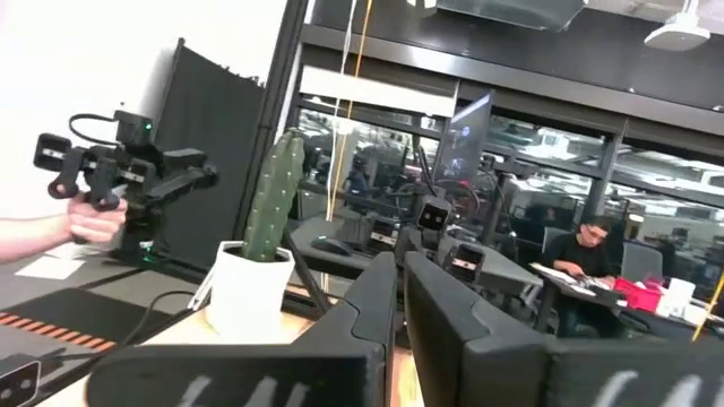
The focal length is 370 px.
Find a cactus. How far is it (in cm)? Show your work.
Pixel: (279, 176)
Edge pixels: (255, 189), (291, 199)
Size in the image = sqrt((291 - 255)^2 + (199 - 189)^2) = 37 px
True size: about 6.3 cm
Depth = focal length * true size / size in the image = 370 * 6.3 / 37 = 63.0 cm
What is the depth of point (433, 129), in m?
3.535
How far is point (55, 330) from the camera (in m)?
0.514
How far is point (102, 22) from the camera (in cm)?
225.8
